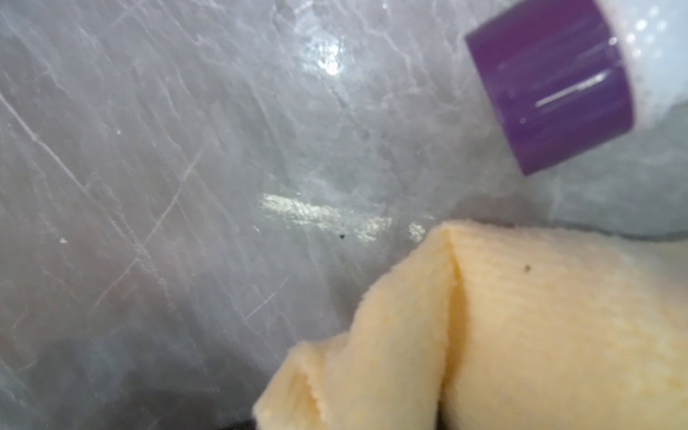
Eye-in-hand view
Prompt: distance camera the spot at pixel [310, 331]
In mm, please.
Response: It's about 118mm away.

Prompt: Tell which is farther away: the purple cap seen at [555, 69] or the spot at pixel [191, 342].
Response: That would be the spot at pixel [191, 342].

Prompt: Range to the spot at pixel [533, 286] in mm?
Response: It's about 72mm away.

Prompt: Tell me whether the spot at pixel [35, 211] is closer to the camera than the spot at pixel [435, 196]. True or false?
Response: False.

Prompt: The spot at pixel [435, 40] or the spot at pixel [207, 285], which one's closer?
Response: The spot at pixel [435, 40], it seems.

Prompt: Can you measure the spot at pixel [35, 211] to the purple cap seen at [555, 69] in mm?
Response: 176mm or so.

